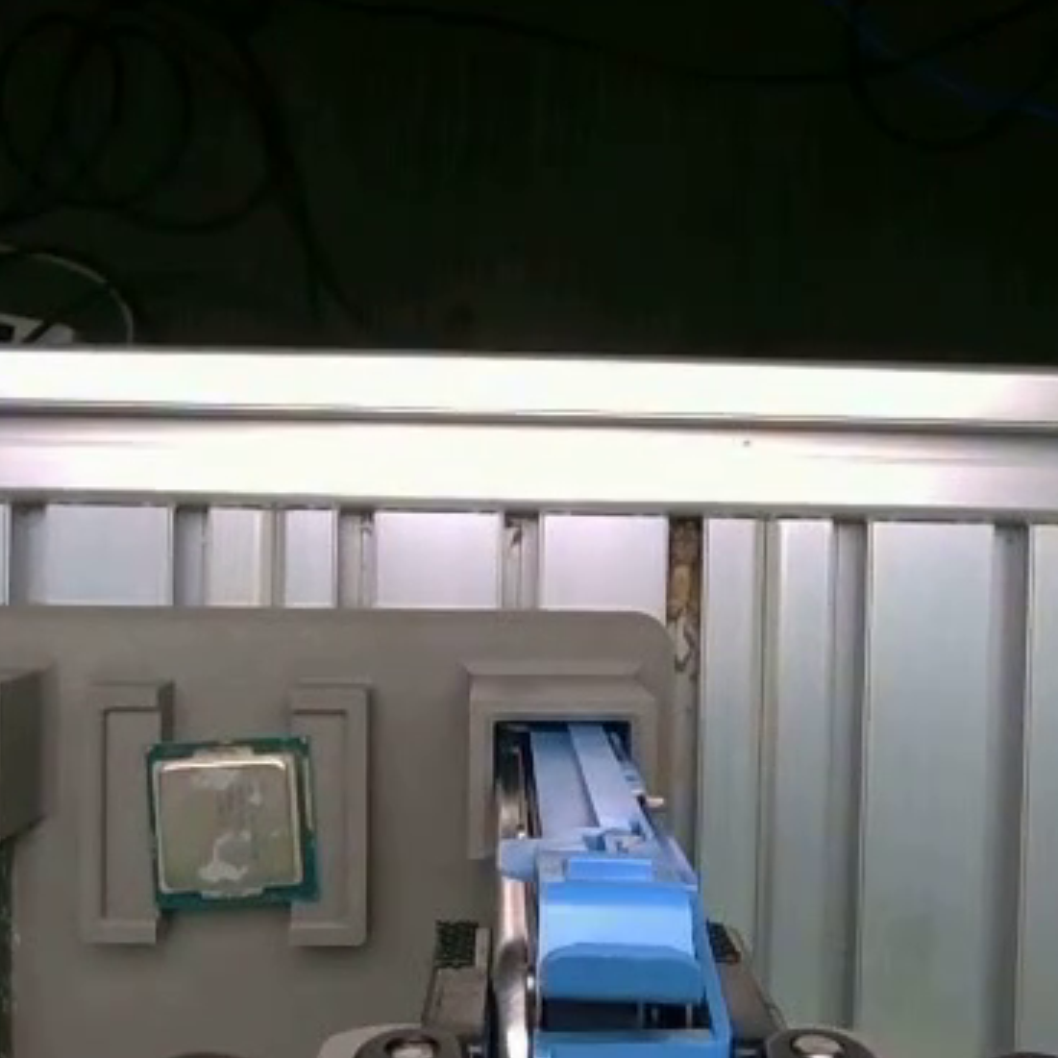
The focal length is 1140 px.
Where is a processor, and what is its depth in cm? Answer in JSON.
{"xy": [232, 828], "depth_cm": 25.5}
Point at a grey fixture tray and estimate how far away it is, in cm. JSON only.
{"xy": [384, 658], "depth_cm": 26.7}
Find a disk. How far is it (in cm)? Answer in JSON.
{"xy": [621, 975], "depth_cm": 11.6}
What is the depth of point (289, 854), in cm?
25.5
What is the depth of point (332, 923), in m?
0.258
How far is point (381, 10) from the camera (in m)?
1.093
